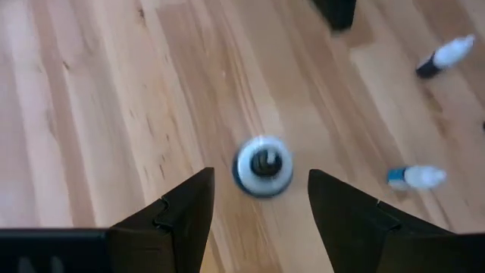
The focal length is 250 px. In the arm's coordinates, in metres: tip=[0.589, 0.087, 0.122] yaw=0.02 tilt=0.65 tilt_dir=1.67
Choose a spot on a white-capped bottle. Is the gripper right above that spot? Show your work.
White-capped bottle: at (452, 52)
Spot straight below the gripper: (264, 196)
Error right in the image ≈ 0.152 m
Error up in the image ≈ 0.109 m
Image right, in the arm's axes = (cos(yaw), sin(yaw)) = (cos(0.02), sin(0.02)) = (1.000, 0.020)
Image up, in the arm's axes = (-sin(yaw), cos(yaw)) = (-0.020, 1.000)
Move = error right × image right + error up × image up = 0.152 × (1.000, 0.020) + 0.109 × (-0.020, 1.000) = (0.150, 0.112) m
New position = tip + move = (0.589, 0.087) + (0.150, 0.112) = (0.739, 0.199) m
Length of the move = √(0.150² + 0.112²) = 0.187 m
Lined up (within 0.02 m)? 0.187 ≥ 0.02, so no
